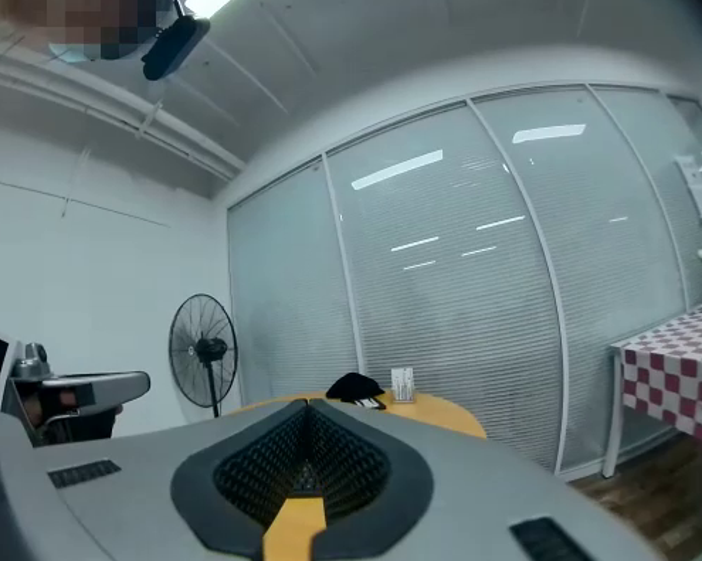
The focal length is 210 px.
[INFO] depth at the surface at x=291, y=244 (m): 1.61
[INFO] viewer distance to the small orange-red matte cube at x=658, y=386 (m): can't see any small orange-red matte cube
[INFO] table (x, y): x=430, y=412
